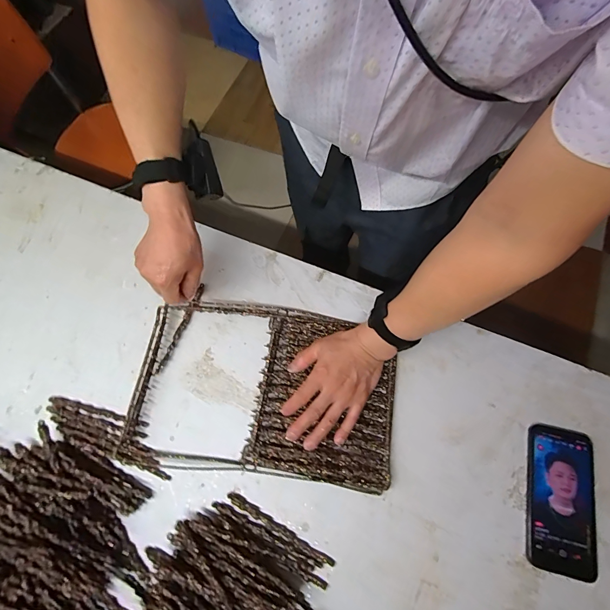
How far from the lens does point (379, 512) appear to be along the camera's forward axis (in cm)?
44.1

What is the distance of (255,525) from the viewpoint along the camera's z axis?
1.435 feet

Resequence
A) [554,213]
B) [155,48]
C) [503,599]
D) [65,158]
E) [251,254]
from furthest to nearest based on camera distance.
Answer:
1. [65,158]
2. [251,254]
3. [503,599]
4. [155,48]
5. [554,213]

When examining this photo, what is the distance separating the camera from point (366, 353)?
461 mm

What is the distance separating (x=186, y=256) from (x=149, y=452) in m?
0.276

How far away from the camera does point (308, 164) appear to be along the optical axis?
1.884 feet

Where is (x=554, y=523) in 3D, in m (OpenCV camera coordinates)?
(0.310, 0.271, 0.425)

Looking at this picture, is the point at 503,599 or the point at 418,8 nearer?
the point at 418,8

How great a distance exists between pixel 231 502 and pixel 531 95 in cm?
52.8

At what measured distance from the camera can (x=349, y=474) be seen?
445 mm

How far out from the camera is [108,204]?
0.642 metres

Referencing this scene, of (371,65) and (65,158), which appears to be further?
(65,158)

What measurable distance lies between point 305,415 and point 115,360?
31.2 cm

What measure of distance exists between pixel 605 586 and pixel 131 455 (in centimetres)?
60.8

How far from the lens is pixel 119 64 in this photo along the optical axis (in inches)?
13.51

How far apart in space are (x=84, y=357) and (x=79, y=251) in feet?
0.658

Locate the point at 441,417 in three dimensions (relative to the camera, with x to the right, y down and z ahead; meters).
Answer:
(0.193, 0.159, 0.485)

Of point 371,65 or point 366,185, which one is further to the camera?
point 366,185

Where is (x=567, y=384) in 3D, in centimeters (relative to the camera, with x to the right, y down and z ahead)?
(38.0, 11.5, 49.4)

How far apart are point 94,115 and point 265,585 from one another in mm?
1353

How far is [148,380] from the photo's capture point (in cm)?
50.4

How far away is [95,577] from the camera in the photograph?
1.300ft

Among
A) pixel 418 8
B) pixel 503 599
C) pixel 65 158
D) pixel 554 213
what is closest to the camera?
pixel 418 8
